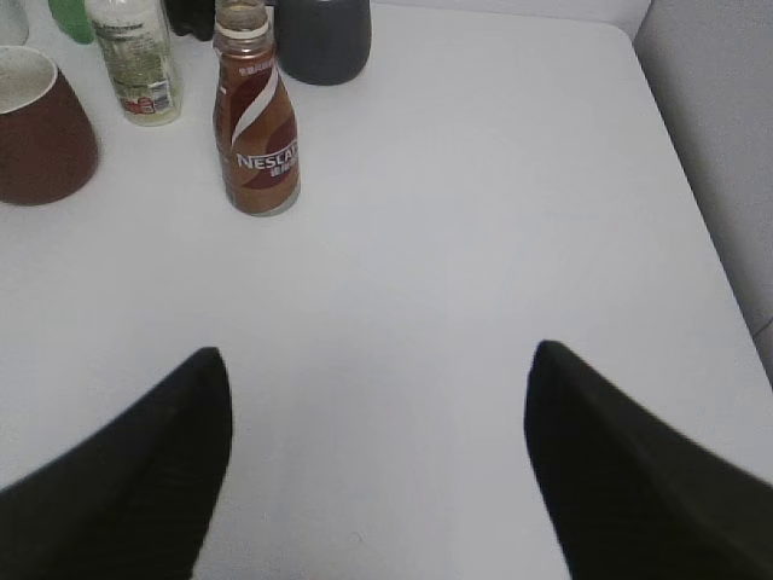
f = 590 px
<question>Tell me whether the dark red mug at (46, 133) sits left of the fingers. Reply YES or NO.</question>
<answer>YES.</answer>
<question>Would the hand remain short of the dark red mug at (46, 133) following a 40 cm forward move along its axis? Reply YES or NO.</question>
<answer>NO.</answer>
